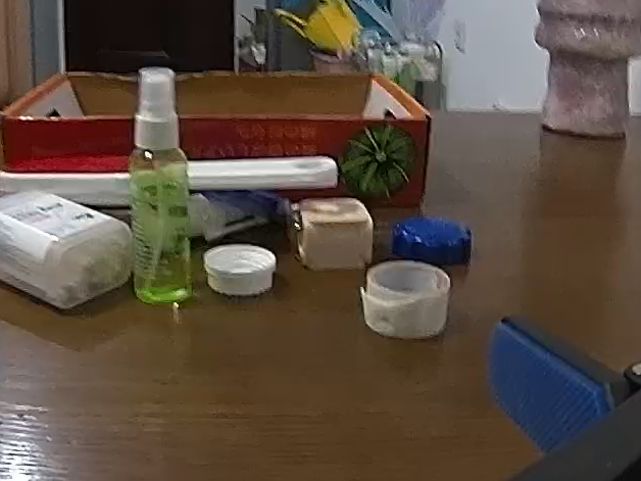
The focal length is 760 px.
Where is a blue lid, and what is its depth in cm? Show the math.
Location: (431, 240)
Endpoints: (389, 236), (471, 246)
Span in the image = sqrt((471 - 389)**2 + (246 - 236)**2) = 83 px
True span ~ 5.4 cm
Depth = focal length * true span / span in the image = 760 * 5.4 / 83 = 49.4 cm
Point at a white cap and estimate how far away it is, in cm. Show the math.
Location: (239, 269)
Endpoints: (204, 271), (276, 271)
Span in the image = 276 - 204 = 72 px
True span ~ 4.1 cm
Depth = focal length * true span / span in the image = 760 * 4.1 / 72 = 43.3 cm
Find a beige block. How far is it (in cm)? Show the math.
Location: (332, 233)
Endpoints: (290, 234), (374, 234)
Span in the image = 374 - 290 = 84 px
True span ~ 5.2 cm
Depth = focal length * true span / span in the image = 760 * 5.2 / 84 = 47.0 cm
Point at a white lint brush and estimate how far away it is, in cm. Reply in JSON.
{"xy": [242, 177], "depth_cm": 47.6}
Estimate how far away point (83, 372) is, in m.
0.344
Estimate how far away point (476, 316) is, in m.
0.399
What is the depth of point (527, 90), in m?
1.627
